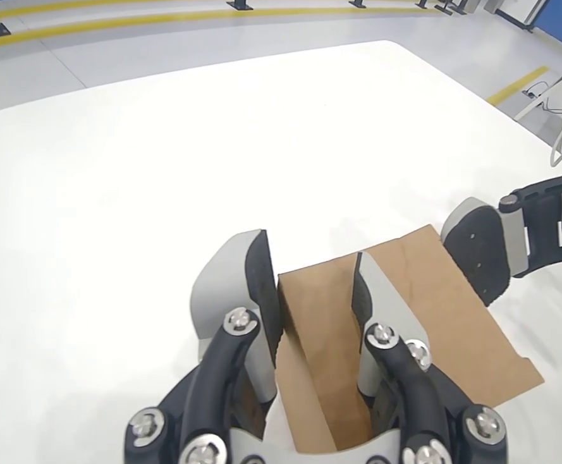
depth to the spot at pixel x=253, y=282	4.1 in
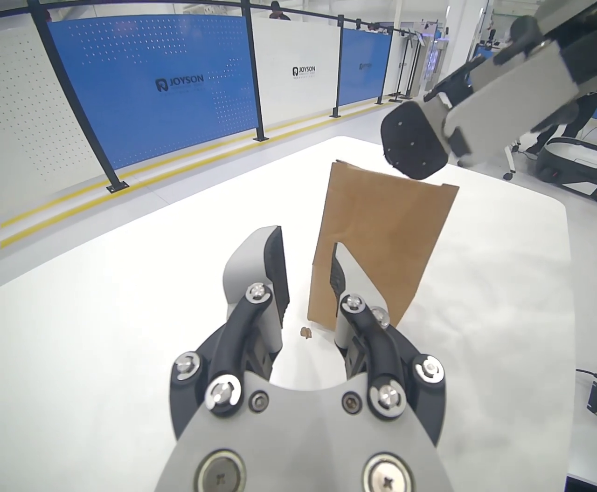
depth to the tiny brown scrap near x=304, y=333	9.1 in
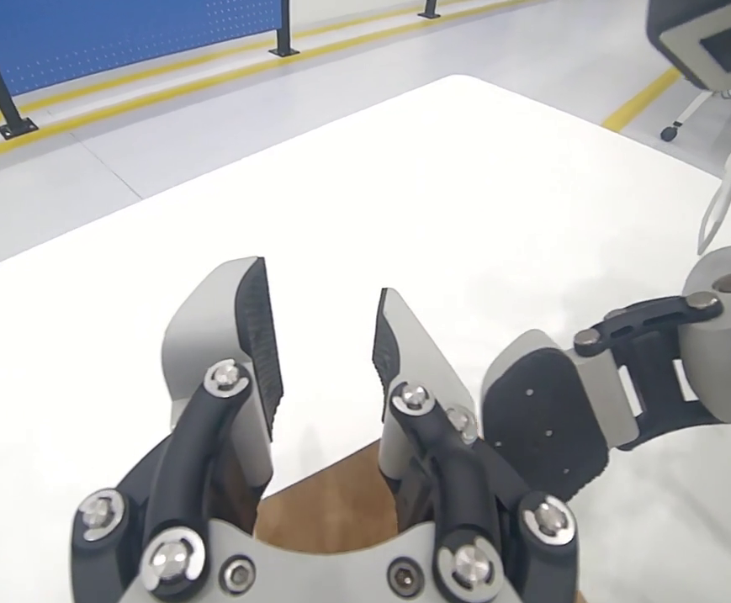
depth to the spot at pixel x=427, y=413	3.4 in
